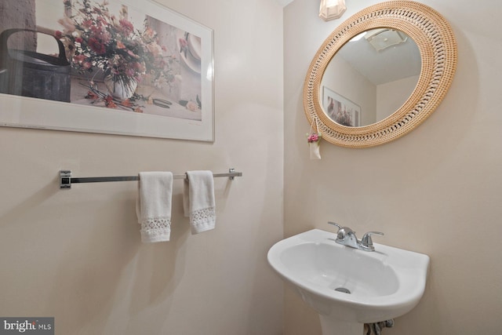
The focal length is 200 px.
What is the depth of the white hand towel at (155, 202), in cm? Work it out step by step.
Endpoints: (156, 171), (153, 242)
Real span ≈ 27.9 cm
Span in pixels = √((156 − 153)² + (242 − 171)²) = 71 px
Distance = focal length × real span / span in pixels = 200 × 27.9 / 71 = 78.6 cm
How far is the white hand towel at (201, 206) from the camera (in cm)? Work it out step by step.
Endpoints: (196, 170), (200, 232)
Real span ≈ 28.6 cm
Span in pixels = √((200 − 196)² + (232 − 170)²) = 62 px
Distance = focal length × real span / span in pixels = 200 × 28.6 / 62 = 92.3 cm
